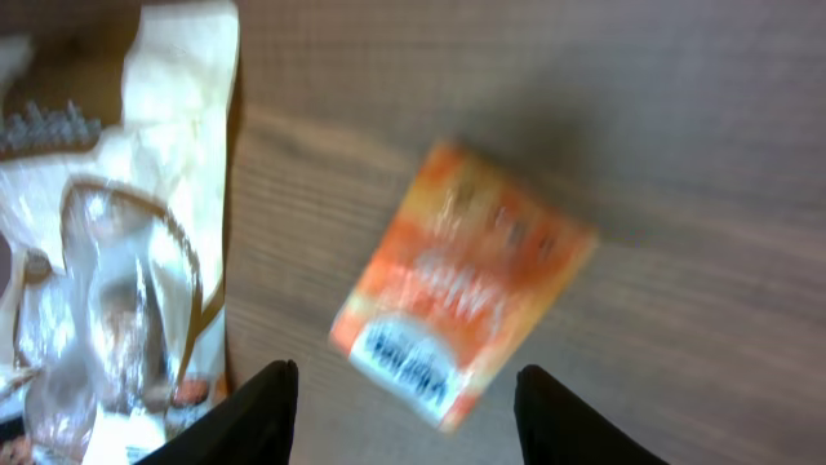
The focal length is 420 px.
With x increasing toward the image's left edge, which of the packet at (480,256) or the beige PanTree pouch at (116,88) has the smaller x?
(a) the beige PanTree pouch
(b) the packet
b
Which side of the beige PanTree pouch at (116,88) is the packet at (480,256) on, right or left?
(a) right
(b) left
a
